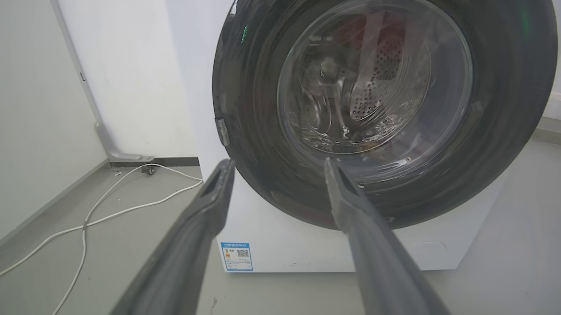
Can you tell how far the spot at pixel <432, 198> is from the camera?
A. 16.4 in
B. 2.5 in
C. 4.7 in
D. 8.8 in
A

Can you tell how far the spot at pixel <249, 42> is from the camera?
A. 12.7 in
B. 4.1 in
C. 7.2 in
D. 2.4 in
A

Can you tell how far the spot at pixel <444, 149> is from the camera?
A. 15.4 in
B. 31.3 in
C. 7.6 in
A

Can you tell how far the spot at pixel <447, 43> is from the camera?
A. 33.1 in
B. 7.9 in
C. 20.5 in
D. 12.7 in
D

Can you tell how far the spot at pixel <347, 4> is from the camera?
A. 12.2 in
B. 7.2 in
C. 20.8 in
A

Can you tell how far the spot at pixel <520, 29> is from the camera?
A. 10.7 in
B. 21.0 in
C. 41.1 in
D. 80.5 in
A

